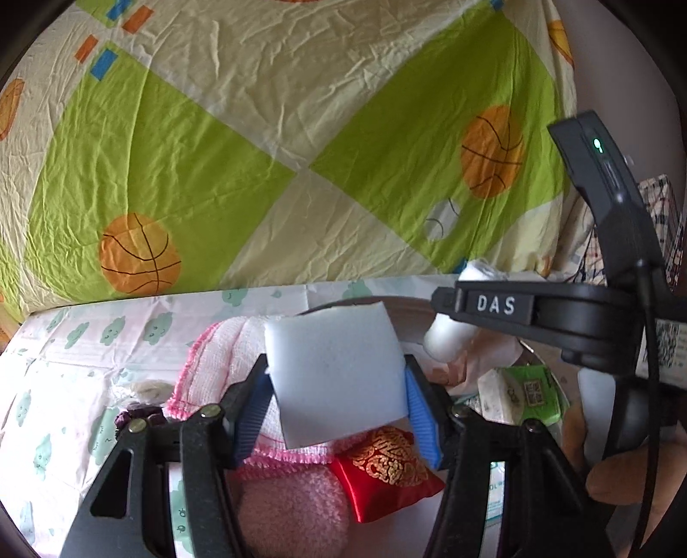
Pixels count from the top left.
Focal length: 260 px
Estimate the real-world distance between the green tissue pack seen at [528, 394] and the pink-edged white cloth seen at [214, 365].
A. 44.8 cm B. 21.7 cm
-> B. 21.7 cm
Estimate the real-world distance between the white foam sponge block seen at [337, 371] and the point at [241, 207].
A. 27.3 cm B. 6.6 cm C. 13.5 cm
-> A. 27.3 cm
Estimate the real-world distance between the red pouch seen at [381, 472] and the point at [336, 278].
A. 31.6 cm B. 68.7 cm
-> A. 31.6 cm
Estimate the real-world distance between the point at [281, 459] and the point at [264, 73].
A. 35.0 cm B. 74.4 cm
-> A. 35.0 cm
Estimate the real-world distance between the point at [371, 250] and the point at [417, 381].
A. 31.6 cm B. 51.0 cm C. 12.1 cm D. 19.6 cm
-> A. 31.6 cm
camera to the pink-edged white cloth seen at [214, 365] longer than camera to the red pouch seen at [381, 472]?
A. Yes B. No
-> A. Yes
